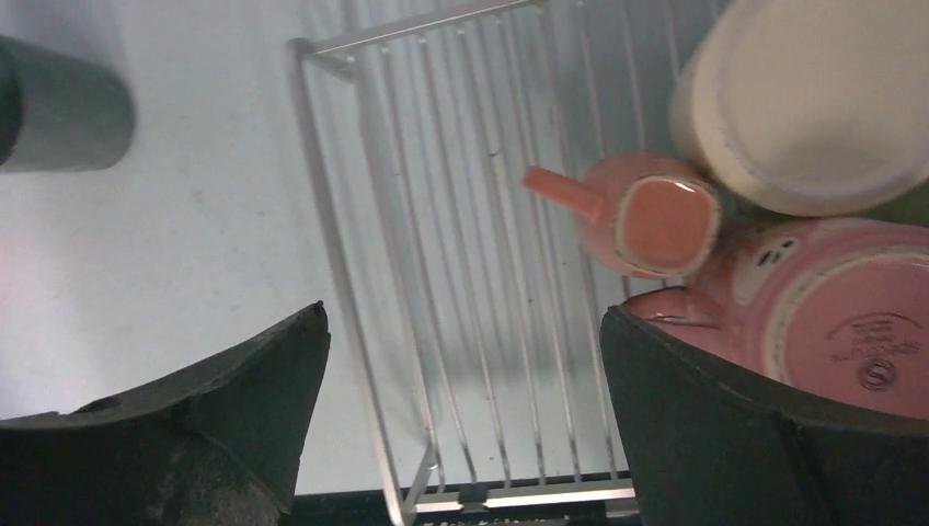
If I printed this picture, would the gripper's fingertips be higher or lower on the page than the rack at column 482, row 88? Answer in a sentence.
In the picture, the gripper's fingertips appear lower than the rack at column 482, row 88.
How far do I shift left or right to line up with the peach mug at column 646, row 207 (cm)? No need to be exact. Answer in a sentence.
Taken left-right from the claw, the peach mug at column 646, row 207 is located 8 cm right.
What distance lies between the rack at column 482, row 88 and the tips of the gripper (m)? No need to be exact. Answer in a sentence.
Right now, the rack at column 482, row 88 is 0.23 m from the gripper tips.
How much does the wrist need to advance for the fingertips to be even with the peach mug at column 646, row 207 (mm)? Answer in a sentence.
The axial distance from the jaws to the peach mug at column 646, row 207 is 62 mm.
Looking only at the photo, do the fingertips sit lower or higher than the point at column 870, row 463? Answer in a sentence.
The fingertips are higher in the photo.
